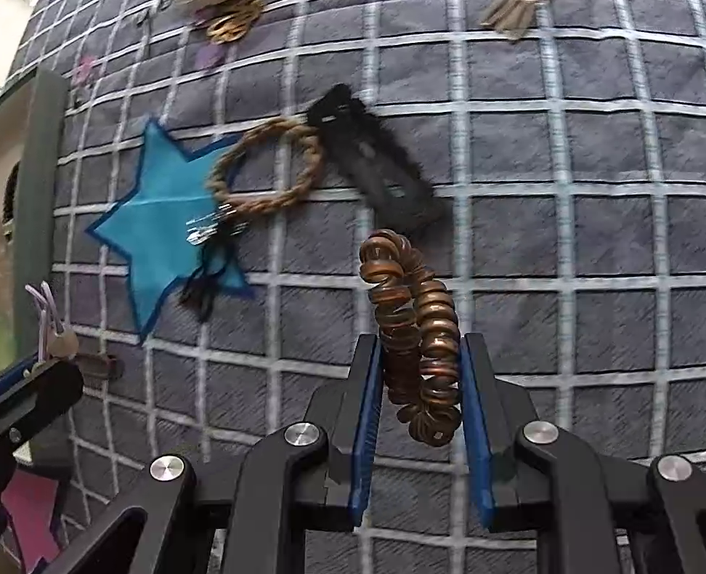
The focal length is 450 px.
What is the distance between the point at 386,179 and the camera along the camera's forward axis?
18.8 centimetres

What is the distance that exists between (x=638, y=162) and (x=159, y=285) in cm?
24.6

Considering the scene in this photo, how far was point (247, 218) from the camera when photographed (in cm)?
21.4

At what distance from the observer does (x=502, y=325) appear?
6.81 inches

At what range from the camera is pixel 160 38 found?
0.823 ft

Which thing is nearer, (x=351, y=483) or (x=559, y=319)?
(x=351, y=483)

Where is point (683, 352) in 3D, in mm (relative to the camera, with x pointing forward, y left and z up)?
(147, -134, -31)

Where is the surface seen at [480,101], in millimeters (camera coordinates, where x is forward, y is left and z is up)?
(180, -55, 82)

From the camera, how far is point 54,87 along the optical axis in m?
0.27

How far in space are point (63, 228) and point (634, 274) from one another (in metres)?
0.34

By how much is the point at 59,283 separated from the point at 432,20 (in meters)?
0.29

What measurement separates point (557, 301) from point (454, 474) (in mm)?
86

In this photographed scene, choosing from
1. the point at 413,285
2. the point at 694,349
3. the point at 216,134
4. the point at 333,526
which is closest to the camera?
the point at 333,526

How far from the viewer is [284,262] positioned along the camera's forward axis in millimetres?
207

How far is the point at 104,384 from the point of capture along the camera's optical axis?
0.814 ft

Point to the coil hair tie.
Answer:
(415, 330)

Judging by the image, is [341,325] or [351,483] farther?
[341,325]

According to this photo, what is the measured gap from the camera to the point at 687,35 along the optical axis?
0.14 m
